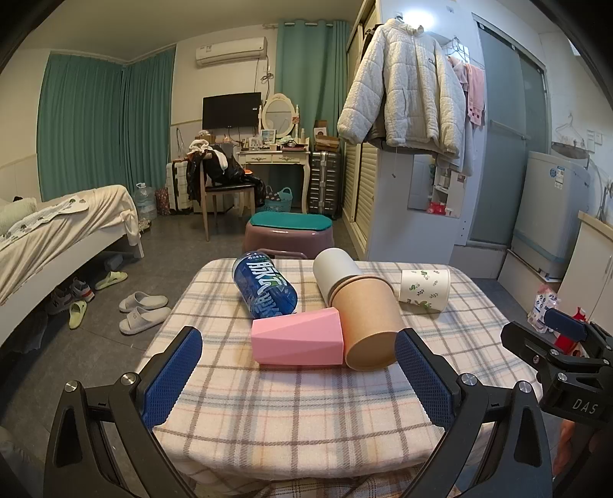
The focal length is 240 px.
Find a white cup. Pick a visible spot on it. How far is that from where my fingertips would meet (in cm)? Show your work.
Where the fingertips would meet: pixel (297, 323), depth ≈ 13.1 cm
White cup: pixel (333, 272), depth ≈ 33.3 cm
Forward = object depth - fingertip depth = 33.3 - 13.1 = 20.2 cm
Right of the fingertips ≈ 5.2 cm
Down from the fingertips ≈ -2.0 cm
Distance = sqrt(forward^2 + right^2 + down^2) = sqrt(20.2^2 + 5.2^2 + (-2.0)^2) = 21.0 cm
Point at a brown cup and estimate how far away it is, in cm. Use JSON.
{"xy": [368, 330], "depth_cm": 22.3}
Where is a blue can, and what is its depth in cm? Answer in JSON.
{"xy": [264, 285], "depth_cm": 29.5}
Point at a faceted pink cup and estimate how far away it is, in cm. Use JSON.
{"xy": [299, 343], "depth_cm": 23.4}
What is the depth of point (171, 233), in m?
2.070
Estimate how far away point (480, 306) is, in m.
0.350
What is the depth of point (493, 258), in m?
1.353
